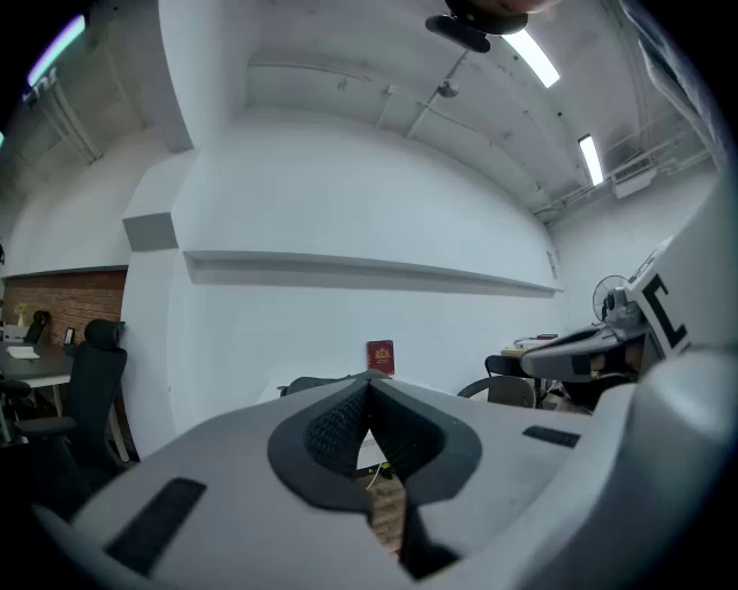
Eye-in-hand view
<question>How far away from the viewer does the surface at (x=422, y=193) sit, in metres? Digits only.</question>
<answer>1.463</answer>
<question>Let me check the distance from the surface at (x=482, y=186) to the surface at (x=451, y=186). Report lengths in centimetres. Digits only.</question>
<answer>87.3</answer>
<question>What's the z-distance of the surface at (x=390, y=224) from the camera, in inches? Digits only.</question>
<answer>48.5</answer>
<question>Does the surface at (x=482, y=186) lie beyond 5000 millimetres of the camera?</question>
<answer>no</answer>
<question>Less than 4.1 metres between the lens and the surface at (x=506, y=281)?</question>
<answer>yes</answer>
